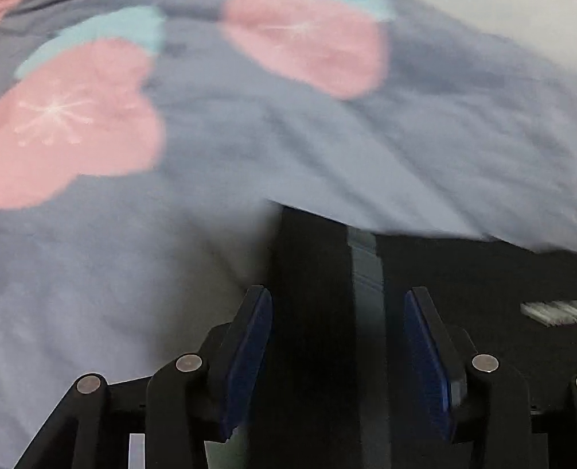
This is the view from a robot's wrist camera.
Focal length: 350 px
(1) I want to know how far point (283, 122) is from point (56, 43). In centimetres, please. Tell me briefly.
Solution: Point (283, 122) and point (56, 43) are 33.2cm apart.
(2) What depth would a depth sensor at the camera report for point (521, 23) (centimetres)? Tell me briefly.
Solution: From where the picture was taken, point (521, 23) is about 45.7cm away.
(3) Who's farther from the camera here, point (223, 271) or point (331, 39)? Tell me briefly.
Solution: Measured from the camera, the farther of point (223, 271) and point (331, 39) is point (331, 39).
